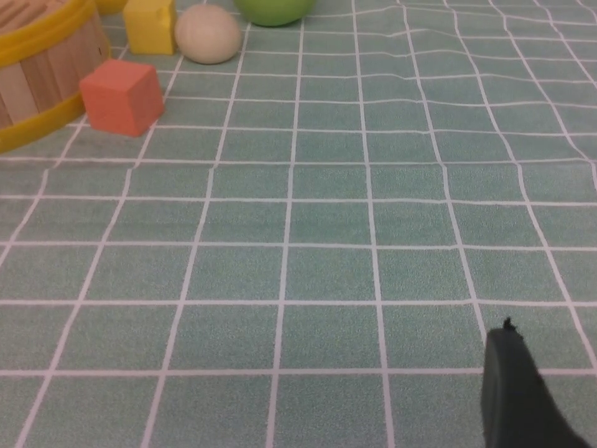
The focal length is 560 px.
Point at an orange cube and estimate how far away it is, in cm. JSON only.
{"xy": [120, 89], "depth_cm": 35.7}
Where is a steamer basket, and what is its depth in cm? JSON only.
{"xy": [20, 47], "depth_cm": 34.4}
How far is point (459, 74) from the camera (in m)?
0.433
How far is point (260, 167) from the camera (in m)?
0.347
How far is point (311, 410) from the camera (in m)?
0.227
